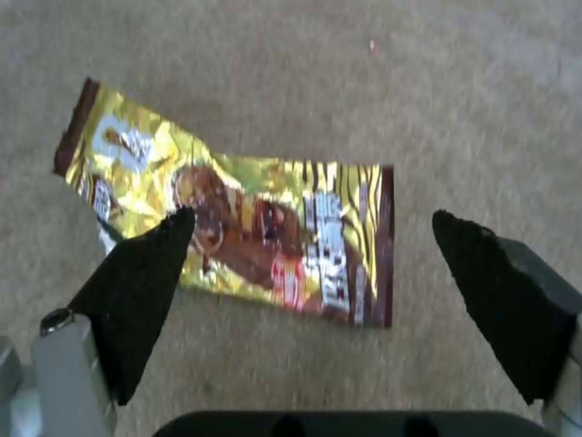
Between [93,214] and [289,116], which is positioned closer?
[93,214]

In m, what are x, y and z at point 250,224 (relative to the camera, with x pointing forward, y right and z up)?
(0.193, -0.027, -0.002)

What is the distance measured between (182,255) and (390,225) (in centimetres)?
12.9

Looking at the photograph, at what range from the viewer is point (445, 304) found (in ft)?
0.624

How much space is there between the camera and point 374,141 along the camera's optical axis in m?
0.244

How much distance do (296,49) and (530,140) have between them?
0.719ft

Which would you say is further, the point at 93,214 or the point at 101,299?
the point at 93,214

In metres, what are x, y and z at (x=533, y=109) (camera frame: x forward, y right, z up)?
(0.275, 0.225, 0.077)

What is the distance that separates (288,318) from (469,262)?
0.345 feet

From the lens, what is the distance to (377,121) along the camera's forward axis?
254 millimetres

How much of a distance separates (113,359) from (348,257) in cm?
13.8

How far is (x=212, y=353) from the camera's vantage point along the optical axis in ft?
0.547

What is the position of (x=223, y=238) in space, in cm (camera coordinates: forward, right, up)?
(18.8, -4.4, -0.9)

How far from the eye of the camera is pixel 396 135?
0.249 m

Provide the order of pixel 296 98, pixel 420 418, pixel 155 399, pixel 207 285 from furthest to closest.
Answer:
1. pixel 296 98
2. pixel 207 285
3. pixel 155 399
4. pixel 420 418

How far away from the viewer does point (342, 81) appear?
10.69 inches

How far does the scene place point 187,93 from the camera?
250 mm

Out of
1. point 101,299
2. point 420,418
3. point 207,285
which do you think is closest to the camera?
point 420,418

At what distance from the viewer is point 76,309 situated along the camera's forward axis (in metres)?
0.070

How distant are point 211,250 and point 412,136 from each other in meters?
0.180

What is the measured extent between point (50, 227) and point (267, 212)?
0.462 ft

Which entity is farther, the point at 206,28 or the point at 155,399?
the point at 206,28

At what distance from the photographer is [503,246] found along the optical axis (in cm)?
8.9
